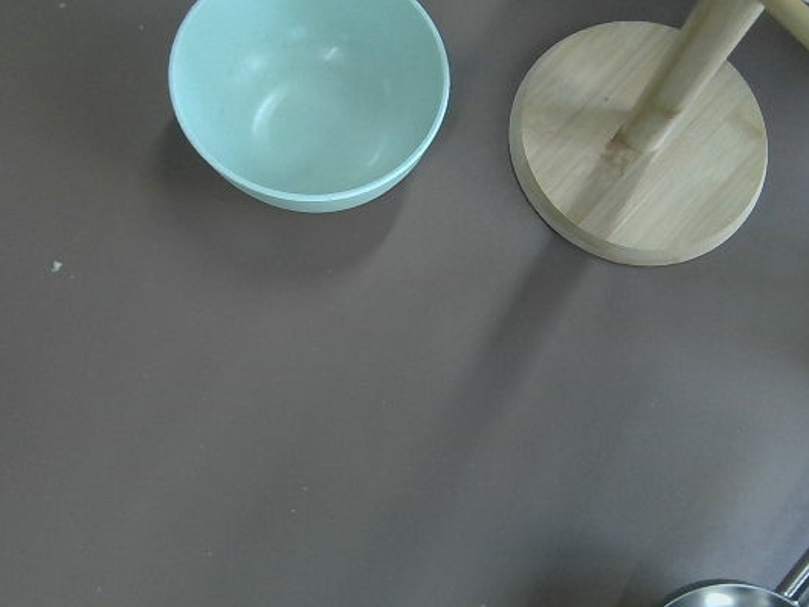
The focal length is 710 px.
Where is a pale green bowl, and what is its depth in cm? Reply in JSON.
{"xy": [312, 99], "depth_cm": 39.0}
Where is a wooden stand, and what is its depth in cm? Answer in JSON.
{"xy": [640, 141], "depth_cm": 38.8}
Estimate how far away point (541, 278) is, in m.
0.388
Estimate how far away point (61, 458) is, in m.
0.346
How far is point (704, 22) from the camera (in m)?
0.301
